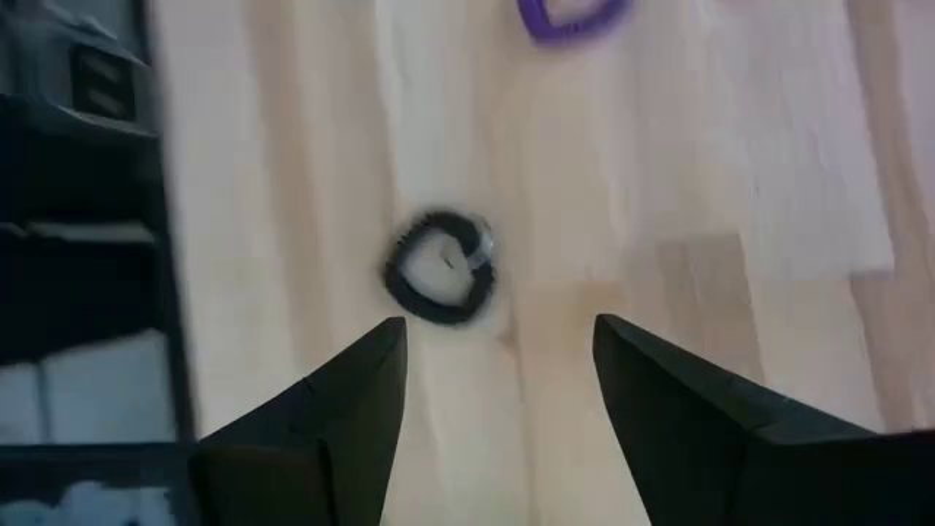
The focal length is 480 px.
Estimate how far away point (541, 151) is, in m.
0.193
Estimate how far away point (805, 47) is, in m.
0.162
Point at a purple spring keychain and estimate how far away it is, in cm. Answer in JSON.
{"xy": [582, 28], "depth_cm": 18.5}
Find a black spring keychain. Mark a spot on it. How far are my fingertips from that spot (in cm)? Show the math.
Where the fingertips would meet: at (511, 342), depth ≈ 10.9 cm
Black spring keychain: at (469, 231), depth ≈ 20.3 cm
Forward = object depth - fingertip depth = 20.3 - 10.9 = 9.4 cm
Right of the fingertips ≈ -0.9 cm
Down from the fingertips ≈ -3.1 cm
Total distance = √(forward² + right² + down²) = √(9.4² + (-0.9)² + (-3.1)²) = 9.9 cm
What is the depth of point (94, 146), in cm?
25.0
